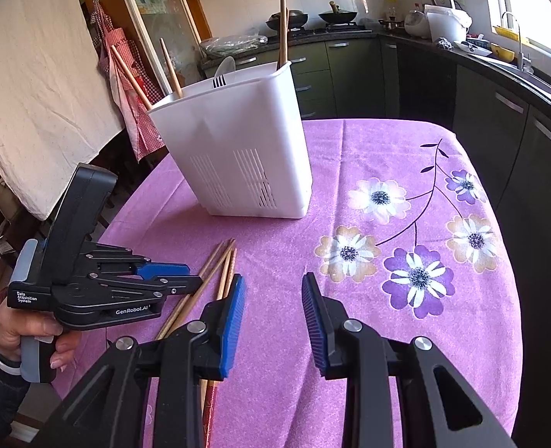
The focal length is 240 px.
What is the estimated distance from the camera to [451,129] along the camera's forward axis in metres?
0.79

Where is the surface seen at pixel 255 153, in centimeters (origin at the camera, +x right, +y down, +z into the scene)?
(-1.8, -6.2, 20.5)

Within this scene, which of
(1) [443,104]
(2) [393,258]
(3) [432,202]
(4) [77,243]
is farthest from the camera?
(1) [443,104]

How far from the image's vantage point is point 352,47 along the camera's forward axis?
124.6cm

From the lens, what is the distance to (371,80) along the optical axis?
55.63 inches

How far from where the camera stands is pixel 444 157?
276 mm

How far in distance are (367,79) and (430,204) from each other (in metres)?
1.65

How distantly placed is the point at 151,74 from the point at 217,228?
1.15 meters

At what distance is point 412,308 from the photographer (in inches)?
6.54

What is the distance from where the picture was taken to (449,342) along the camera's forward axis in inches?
5.33

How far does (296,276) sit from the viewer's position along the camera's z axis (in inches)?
8.60

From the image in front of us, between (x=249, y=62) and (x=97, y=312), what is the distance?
5.667 ft

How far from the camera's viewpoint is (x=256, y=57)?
1.35 metres

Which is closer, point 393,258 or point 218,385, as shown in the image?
point 218,385

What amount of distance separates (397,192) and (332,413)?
238 millimetres

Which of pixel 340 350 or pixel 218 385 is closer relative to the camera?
pixel 340 350

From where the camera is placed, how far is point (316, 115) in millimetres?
1686

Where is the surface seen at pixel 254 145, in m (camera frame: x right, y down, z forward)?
(-0.018, -0.067, 0.198)

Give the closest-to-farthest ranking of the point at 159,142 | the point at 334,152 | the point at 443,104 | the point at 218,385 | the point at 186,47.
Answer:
the point at 218,385, the point at 334,152, the point at 443,104, the point at 159,142, the point at 186,47

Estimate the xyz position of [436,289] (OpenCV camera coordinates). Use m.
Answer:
(0.141, 0.057, 0.169)

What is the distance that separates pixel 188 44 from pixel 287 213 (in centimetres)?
171.1

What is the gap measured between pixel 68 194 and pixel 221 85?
0.556 ft

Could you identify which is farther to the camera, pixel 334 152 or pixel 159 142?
pixel 159 142
